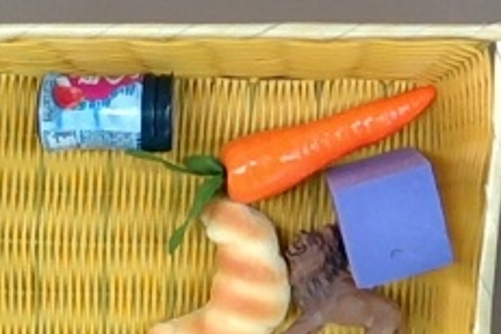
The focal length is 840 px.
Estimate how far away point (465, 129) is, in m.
0.501
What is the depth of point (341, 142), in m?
0.513
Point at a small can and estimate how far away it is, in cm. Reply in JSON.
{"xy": [92, 113], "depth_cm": 49.4}
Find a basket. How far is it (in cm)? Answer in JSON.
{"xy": [9, 257], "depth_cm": 55.2}
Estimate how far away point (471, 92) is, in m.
0.495
